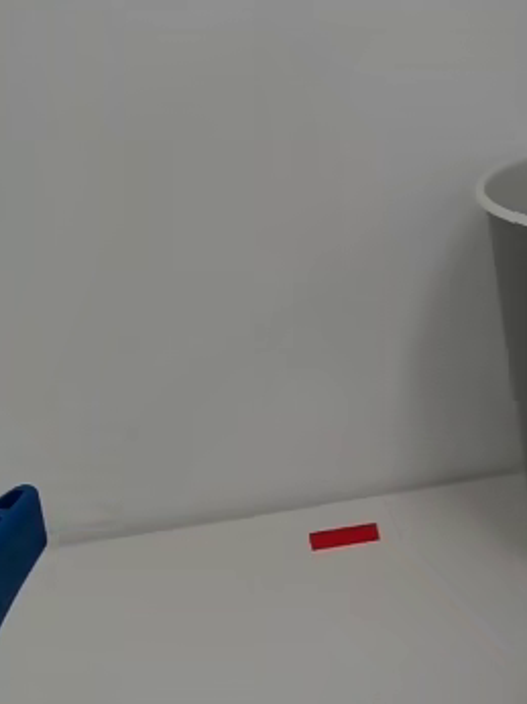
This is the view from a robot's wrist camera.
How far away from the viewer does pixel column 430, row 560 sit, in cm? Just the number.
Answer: 51.1
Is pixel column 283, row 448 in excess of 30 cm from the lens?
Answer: yep
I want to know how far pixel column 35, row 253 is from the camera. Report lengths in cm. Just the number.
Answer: 50.6
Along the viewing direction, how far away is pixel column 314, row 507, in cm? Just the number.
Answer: 58.3
